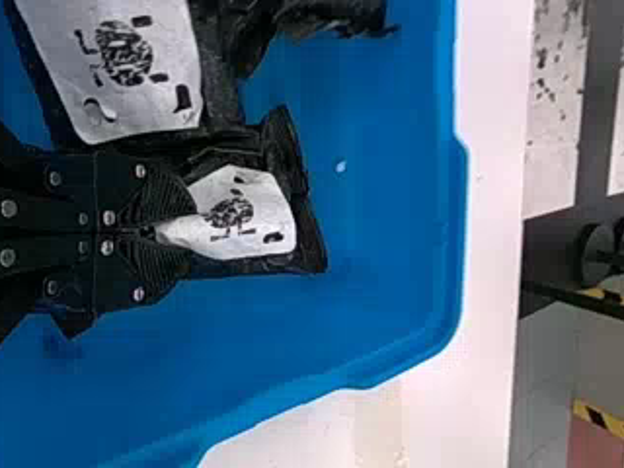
Range to the black packet at (242, 217)? Reply in plain English. Answer: About 0.19 m from the camera.
How do the point at (619, 422) and the point at (100, 357) compare, which is closer to the camera? Reply in plain English. Answer: The point at (100, 357) is nearer.
Not the pixel distance, the real one: how far is the black packet at (242, 217) from the point at (515, 443)? Reply in plain English. Answer: Close to 2.34 m.
Answer this for the image: the point at (515, 443) closer to the camera than the point at (211, 227)? Answer: no
How much distance lies between the point at (603, 123) and the point at (619, 77), point to point? Reply in plain English. Answer: The distance is about 0.24 m.
What's the range from the camera to the point at (619, 77)? Reply in plain English. Answer: Around 1.93 m.
Estimate, in the real 3D scene, the distance from the point at (591, 299) to the point at (619, 422). Reply in plain English. Answer: Best guess: 1.16 m.
How far off is the point at (211, 227) from the point at (100, 357)? Reply in plain English. Answer: That's roughly 0.09 m.
